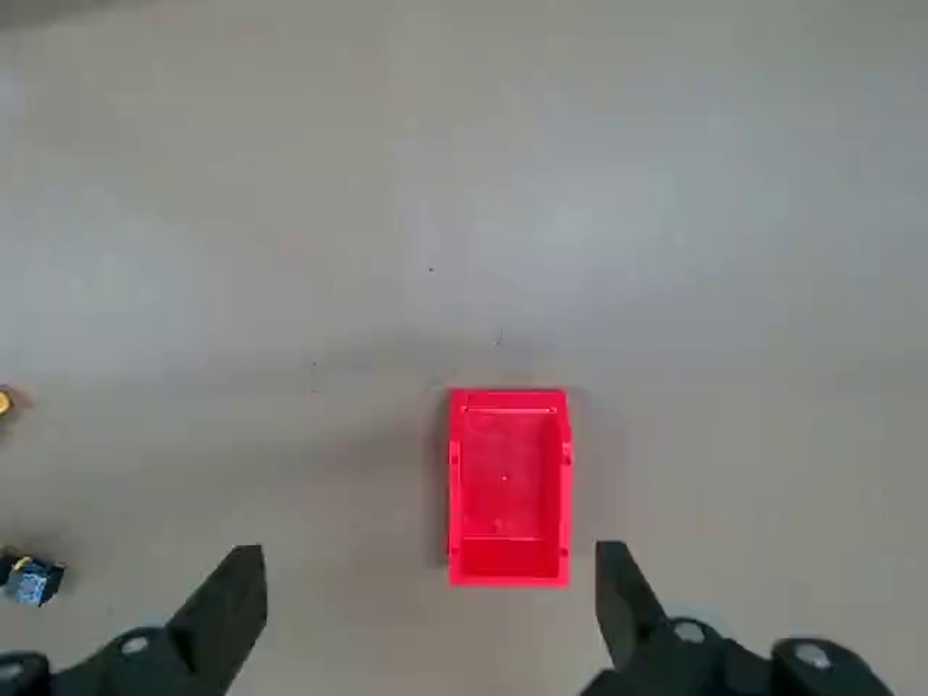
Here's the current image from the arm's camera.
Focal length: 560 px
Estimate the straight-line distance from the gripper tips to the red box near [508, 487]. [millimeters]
About 436 mm from the red box near [508, 487].
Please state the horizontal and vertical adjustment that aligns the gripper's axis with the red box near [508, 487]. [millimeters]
Move 51 mm to the right and 136 mm down.
